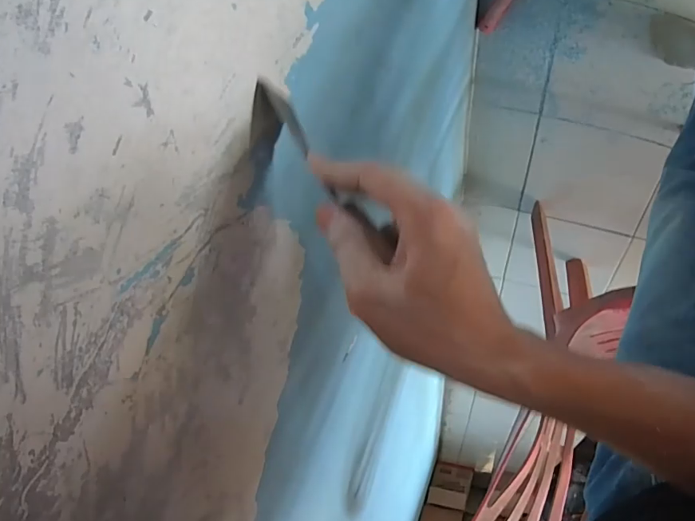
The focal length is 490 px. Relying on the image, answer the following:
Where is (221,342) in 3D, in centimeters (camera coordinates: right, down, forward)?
(-8.3, 5.1, 30.9)

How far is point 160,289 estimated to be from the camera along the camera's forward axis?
0.786ft

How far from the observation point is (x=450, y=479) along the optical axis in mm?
3087

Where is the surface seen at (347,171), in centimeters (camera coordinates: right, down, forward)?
(-0.1, -4.6, 25.2)

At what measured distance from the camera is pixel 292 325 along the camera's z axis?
41.2cm

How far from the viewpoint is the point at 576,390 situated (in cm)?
21.0

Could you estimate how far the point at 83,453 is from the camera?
19.5 centimetres

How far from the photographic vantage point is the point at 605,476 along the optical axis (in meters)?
0.367

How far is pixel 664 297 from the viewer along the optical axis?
43.3 cm

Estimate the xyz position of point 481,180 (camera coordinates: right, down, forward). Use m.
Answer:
(0.325, -0.204, 1.180)

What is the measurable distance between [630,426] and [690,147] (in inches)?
22.17

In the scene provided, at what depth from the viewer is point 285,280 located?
38.4 cm

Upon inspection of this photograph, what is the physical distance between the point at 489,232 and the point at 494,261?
12.9 cm

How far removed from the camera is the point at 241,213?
0.992 feet
